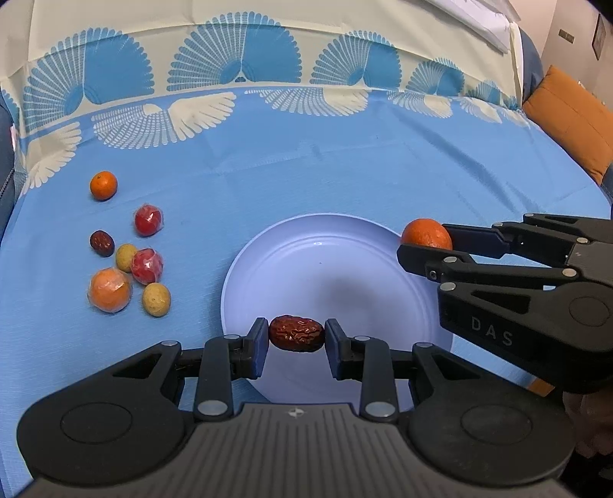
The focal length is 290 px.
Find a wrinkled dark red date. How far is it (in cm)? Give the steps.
Pixel: (290, 332)
Endpoints: (293, 351), (299, 317)
Span in the image = √((299 − 293)² + (351 − 317)²) = 35 px
Actual span ≈ 1.8 cm
Depth = focal length × actual span ÷ span in the image = 290 × 1.8 ÷ 35 = 14.9 cm
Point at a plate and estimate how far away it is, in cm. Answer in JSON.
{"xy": [320, 267], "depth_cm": 27.2}
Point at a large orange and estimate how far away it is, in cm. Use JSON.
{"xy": [428, 232], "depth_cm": 17.0}
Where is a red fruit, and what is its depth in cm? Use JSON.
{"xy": [148, 263], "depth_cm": 23.0}
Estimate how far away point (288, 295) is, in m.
0.250
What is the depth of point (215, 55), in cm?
42.3
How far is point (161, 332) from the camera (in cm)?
21.6
